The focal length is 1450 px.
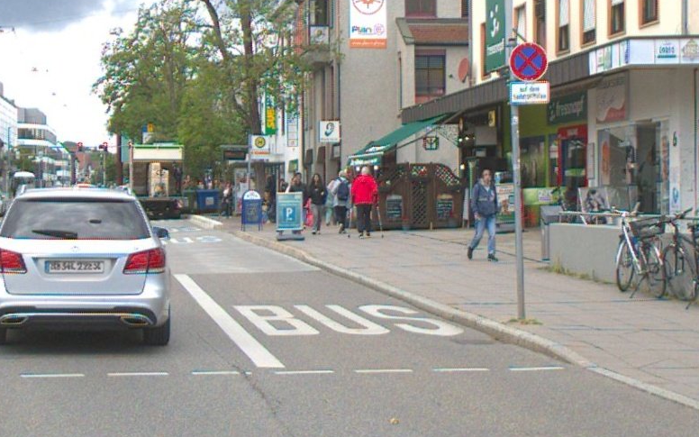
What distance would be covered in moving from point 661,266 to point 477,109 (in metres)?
27.9

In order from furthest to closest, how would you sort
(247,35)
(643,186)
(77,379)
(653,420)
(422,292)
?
(247,35)
(643,186)
(422,292)
(77,379)
(653,420)

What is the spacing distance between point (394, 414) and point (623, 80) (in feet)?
79.2

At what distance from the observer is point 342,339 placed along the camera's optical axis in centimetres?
1472

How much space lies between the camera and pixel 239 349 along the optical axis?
13.7m

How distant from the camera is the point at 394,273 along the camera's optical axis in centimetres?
2345

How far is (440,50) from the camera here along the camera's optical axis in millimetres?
58109

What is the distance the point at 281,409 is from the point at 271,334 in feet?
16.9

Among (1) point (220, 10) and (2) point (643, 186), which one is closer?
(2) point (643, 186)

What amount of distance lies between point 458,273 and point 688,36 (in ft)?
24.4

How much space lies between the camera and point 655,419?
33.0 ft

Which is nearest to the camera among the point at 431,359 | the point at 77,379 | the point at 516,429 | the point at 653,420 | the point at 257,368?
the point at 516,429

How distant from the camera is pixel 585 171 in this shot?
123ft

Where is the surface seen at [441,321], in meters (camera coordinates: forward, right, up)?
(16.89, 1.05, -1.12)

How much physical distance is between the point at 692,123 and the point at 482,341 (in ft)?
54.4

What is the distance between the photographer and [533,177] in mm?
41856

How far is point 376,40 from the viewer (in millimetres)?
59199

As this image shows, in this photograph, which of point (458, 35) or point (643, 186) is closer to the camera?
point (643, 186)

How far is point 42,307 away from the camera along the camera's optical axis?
41.2 ft

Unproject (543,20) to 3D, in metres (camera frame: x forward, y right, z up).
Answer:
(40.68, 5.36, 5.23)

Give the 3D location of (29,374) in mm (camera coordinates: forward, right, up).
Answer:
(11491, -2556, -1192)

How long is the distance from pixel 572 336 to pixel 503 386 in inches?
127

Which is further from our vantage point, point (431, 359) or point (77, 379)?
point (431, 359)
